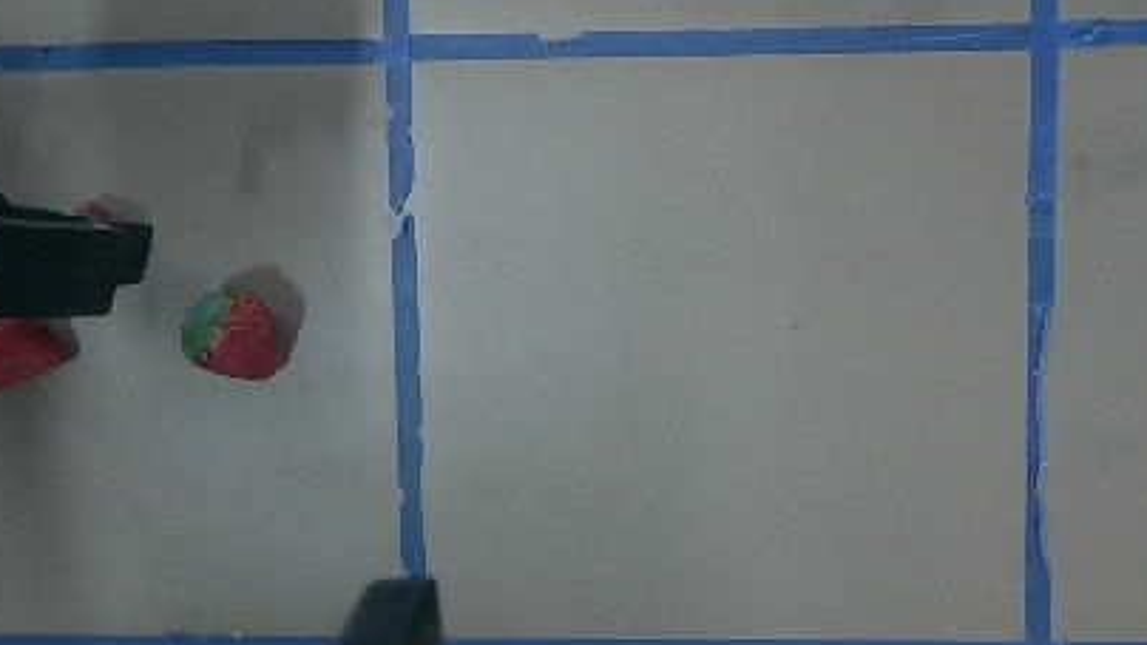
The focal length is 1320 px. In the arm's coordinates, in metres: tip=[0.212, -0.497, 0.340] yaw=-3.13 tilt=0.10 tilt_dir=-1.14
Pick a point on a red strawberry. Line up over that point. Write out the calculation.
Red strawberry: at (234, 339)
Where the gripper would land: (813, 268)
Error right in the picture: about -0.212 m
Error up in the picture: about -0.019 m
Picture right, in the arm's axes = (cos(yaw), sin(yaw)) = (cos(-3.13), sin(-3.13)) = (-1.000, -0.012)
Picture up, in the arm's axes = (-sin(yaw), cos(yaw)) = (0.012, -1.000)
Move = error right * picture right + error up * picture up = -0.212 * (-1.000, -0.012) + (-0.019) * (0.012, -1.000) = (0.212, 0.022) m
New position = tip + move = (0.212, -0.497) + (0.212, 0.022) = (0.424, -0.475) m
Distance to move = sqrt(0.212^2 + 0.022^2) = 0.213 m
Already lined up (within 0.02 m)? 0.213 >= 0.02, so no
